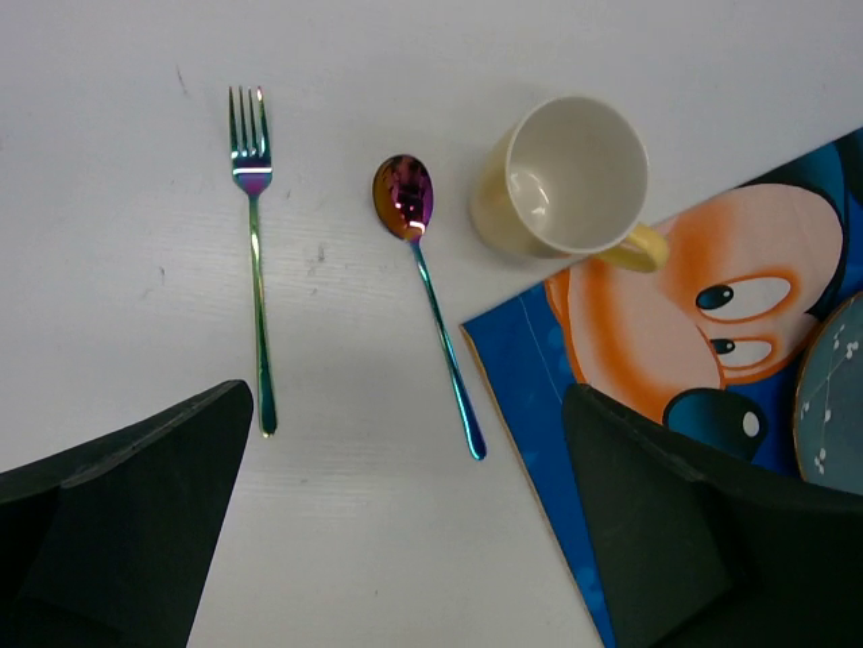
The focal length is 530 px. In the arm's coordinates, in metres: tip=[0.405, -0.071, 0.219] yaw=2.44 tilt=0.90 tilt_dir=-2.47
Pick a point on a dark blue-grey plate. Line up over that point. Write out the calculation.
Dark blue-grey plate: at (828, 401)
Spot straight below the gripper: (344, 357)
Offset right in the image: about 0.376 m
Offset up in the image: about -0.037 m
Image right, in the arm's axes = (cos(yaw), sin(yaw)) = (cos(2.44), sin(2.44)) = (-0.764, 0.645)
Image up, in the arm's axes = (-sin(yaw), cos(yaw)) = (-0.645, -0.764)
Move = offset right * image right + offset up * image up = 0.376 * (-0.764, 0.645) + (-0.037) * (-0.645, -0.764) = (-0.263, 0.271) m
New position = tip + move = (0.405, -0.071) + (-0.263, 0.271) = (0.142, 0.200) m
Distance to move = sqrt((-0.263)^2 + 0.271^2) = 0.378 m
Lined up before moving (within 0.02 m)? 0.378 >= 0.02, so no
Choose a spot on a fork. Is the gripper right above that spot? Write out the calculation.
Fork: at (250, 154)
Spot straight below the gripper: (344, 357)
Offset right in the image: about -0.058 m
Offset up in the image: about 0.125 m
Image right, in the arm's axes = (cos(yaw), sin(yaw)) = (cos(2.44), sin(2.44)) = (-0.764, 0.645)
Image up, in the arm's axes = (-sin(yaw), cos(yaw)) = (-0.645, -0.764)
Move = offset right * image right + offset up * image up = -0.058 * (-0.764, 0.645) + 0.125 * (-0.645, -0.764) = (-0.036, -0.133) m
New position = tip + move = (0.405, -0.071) + (-0.036, -0.133) = (0.369, -0.204) m
Distance to move = sqrt((-0.036)^2 + (-0.133)^2) = 0.138 m
Lined up (within 0.02 m)? 0.138 >= 0.02, so no
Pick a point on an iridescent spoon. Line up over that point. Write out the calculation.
Iridescent spoon: at (402, 192)
Spot straight below the gripper: (344, 357)
Offset right in the image: about 0.032 m
Offset up in the image: about 0.100 m
Image right, in the arm's axes = (cos(yaw), sin(yaw)) = (cos(2.44), sin(2.44)) = (-0.764, 0.645)
Image up, in the arm's axes = (-sin(yaw), cos(yaw)) = (-0.645, -0.764)
Move = offset right * image right + offset up * image up = 0.032 * (-0.764, 0.645) + 0.100 * (-0.645, -0.764) = (-0.089, -0.056) m
New position = tip + move = (0.405, -0.071) + (-0.089, -0.056) = (0.316, -0.127) m
Distance to move = sqrt((-0.089)^2 + (-0.056)^2) = 0.105 m
Lined up before moving (within 0.02 m)? 0.105 >= 0.02, so no
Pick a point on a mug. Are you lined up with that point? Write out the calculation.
Mug: at (561, 185)
Spot straight below the gripper: (344, 357)
Offset right in the image: about 0.134 m
Offset up in the image: about 0.111 m
Image right, in the arm's axes = (cos(yaw), sin(yaw)) = (cos(2.44), sin(2.44)) = (-0.764, 0.645)
Image up, in the arm's axes = (-sin(yaw), cos(yaw)) = (-0.645, -0.764)
Move = offset right * image right + offset up * image up = 0.134 * (-0.764, 0.645) + 0.111 * (-0.645, -0.764) = (-0.174, 0.002) m
New position = tip + move = (0.405, -0.071) + (-0.174, 0.002) = (0.231, -0.069) m
Distance to move = sqrt((-0.174)^2 + 0.002^2) = 0.174 m
Lined up (within 0.02 m)? 0.174 >= 0.02, so no
